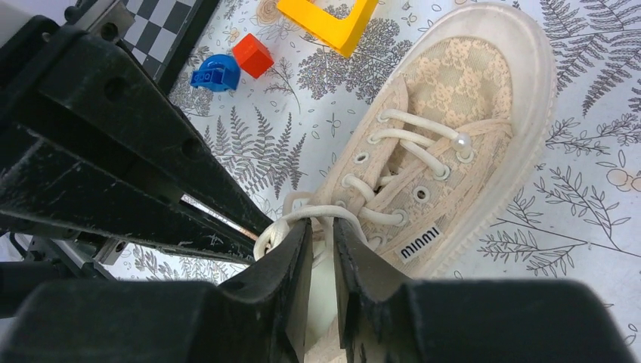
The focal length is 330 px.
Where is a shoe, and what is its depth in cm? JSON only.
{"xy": [430, 170], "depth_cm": 16.8}
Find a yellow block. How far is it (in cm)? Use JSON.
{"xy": [339, 32], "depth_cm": 26.7}
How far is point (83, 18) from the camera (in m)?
0.100
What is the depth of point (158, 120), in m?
0.108
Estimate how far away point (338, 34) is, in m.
0.267
